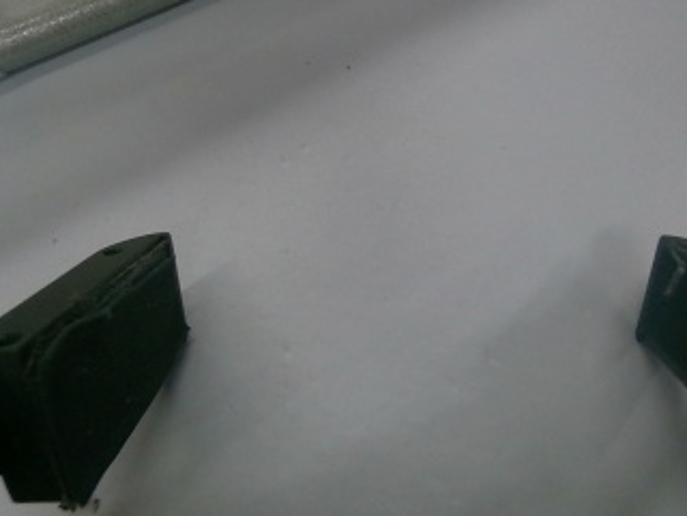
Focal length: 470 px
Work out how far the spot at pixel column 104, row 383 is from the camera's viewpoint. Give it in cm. 6.7
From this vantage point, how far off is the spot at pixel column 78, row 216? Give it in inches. 4.4
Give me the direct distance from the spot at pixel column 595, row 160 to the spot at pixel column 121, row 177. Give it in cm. 11.6
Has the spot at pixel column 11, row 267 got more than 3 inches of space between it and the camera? yes
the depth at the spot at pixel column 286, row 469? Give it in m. 0.089
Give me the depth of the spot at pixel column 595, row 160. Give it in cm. 11.1
